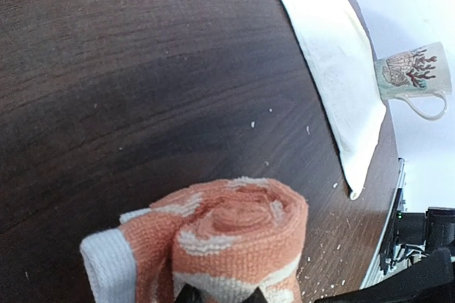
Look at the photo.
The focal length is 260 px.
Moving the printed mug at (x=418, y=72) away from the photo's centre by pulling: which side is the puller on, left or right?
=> right
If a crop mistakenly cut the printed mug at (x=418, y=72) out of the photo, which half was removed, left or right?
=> right
